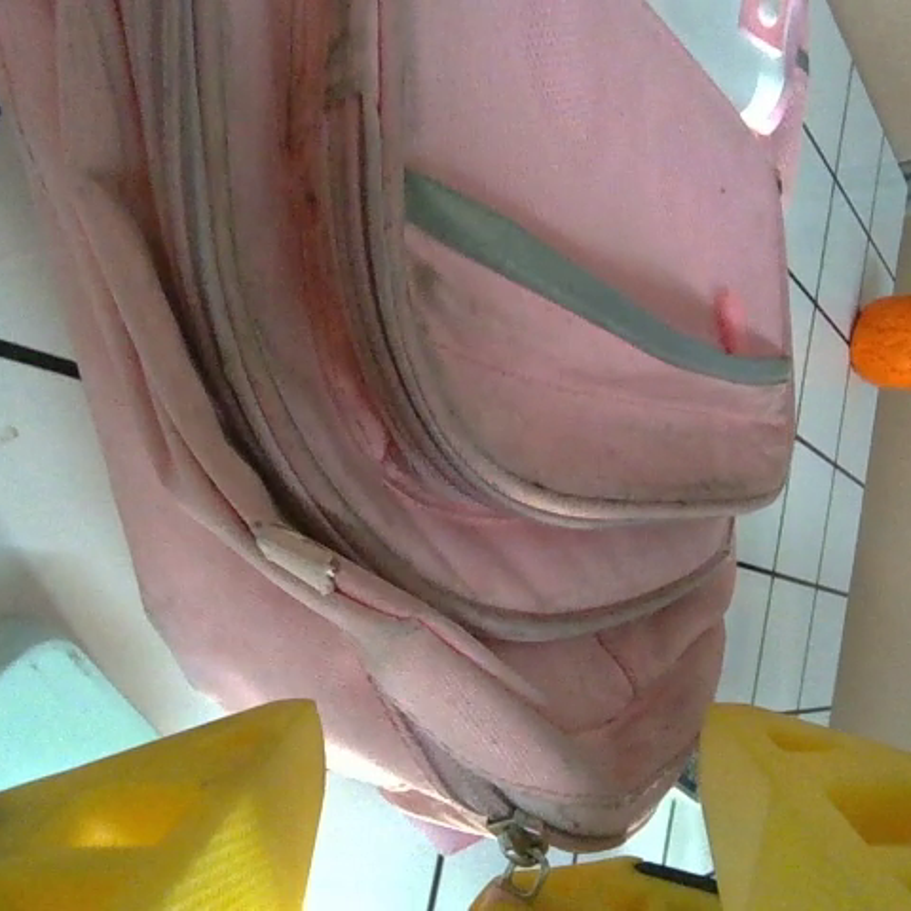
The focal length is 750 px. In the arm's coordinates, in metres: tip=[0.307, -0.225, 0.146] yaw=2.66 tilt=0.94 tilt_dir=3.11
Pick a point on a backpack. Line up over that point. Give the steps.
Backpack: pixel (424, 270)
Where the gripper would land: (65, 568)
Offset right in the picture ≈ 0.027 m
Offset up in the picture ≈ 0.064 m
Picture right, in the arm's axes = (cos(yaw), sin(yaw)) = (cos(2.66), sin(2.66)) = (-0.886, 0.463)
Picture up, in the arm's axes = (-sin(yaw), cos(yaw)) = (-0.463, -0.886)
Move = offset right × picture right + offset up × picture up = 0.027 × (-0.886, 0.463) + 0.064 × (-0.463, -0.886) = (-0.054, -0.044) m
New position = tip + move = (0.307, -0.225) + (-0.054, -0.044) = (0.253, -0.269) m
Length of the move = √((-0.054)² + (-0.044)²) = 0.070 m
Lined up already (within 0.02 m)? 0.070 ≥ 0.02, so no
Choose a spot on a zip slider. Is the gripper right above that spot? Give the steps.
Zip slider: pixel (310, 560)
Where the gripper would land: (65, 568)
Offset right in the picture ≈ 0.004 m
Offset up in the picture ≈ 0.014 m
Picture right, in the arm's axes = (cos(yaw), sin(yaw)) = (cos(2.66), sin(2.66)) = (-0.886, 0.463)
Picture up, in the arm's axes = (-sin(yaw), cos(yaw)) = (-0.463, -0.886)
Move = offset right × picture right + offset up × picture up = 0.004 × (-0.886, 0.463) + 0.014 × (-0.463, -0.886) = (-0.010, -0.011) m
New position = tip + move = (0.307, -0.225) + (-0.010, -0.011) = (0.297, -0.236) m
Length of the move = √((-0.010)² + (-0.011)²) = 0.015 m
Lined up (within 0.02 m)? 0.015 < 0.02, so yes
